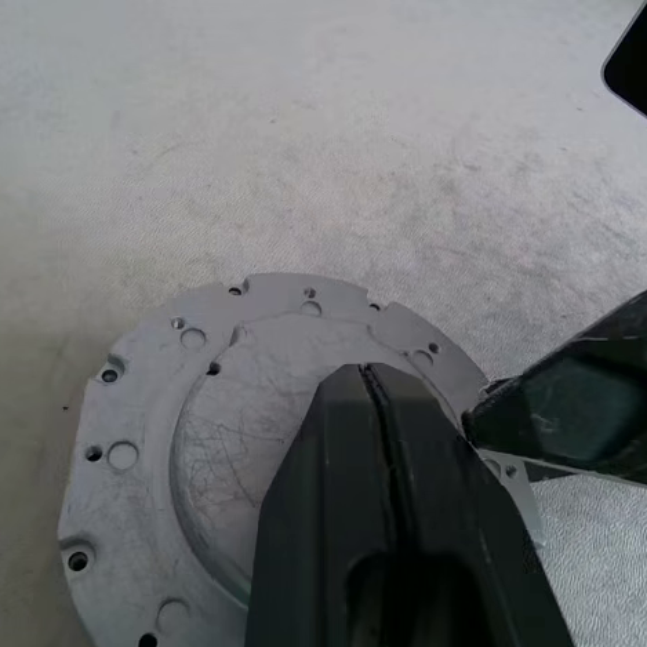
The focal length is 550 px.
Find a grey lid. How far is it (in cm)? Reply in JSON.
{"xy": [207, 443], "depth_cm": 9.2}
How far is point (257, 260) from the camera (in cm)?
17.5
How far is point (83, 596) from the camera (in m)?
0.079
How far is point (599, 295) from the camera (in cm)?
20.7
